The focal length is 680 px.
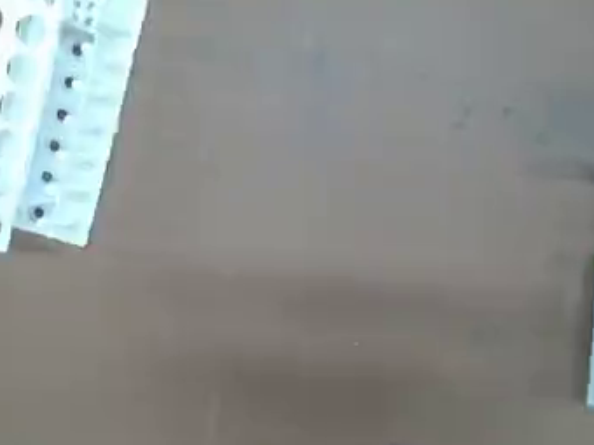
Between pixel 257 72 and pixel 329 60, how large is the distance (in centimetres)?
5.9

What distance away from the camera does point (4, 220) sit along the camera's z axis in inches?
19.17

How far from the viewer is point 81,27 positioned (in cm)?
55.2

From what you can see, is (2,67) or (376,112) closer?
(2,67)

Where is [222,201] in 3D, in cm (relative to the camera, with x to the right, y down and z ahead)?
(-6.4, -1.8, 57.6)

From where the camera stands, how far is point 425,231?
1.880 ft

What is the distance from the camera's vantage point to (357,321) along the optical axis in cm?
58.3

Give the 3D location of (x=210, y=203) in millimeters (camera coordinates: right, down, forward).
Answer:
(-74, -16, 576)

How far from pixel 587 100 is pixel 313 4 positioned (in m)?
0.232

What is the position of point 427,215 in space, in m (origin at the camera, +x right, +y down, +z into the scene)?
(0.107, -0.005, 0.572)

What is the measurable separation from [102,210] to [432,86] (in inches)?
11.67

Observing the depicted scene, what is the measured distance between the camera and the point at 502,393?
0.585m

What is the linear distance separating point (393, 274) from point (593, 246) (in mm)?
163

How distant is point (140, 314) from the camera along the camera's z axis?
0.588 meters

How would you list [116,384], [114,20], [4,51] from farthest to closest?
[116,384]
[114,20]
[4,51]

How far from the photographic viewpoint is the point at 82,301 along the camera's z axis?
589 mm

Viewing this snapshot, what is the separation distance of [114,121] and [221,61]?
0.103 m

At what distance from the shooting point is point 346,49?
0.560 meters

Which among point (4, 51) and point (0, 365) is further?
point (0, 365)

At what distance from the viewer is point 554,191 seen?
566mm

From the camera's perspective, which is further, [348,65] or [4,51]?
[348,65]

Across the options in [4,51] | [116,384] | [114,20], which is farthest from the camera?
[116,384]

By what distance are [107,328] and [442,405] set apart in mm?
302
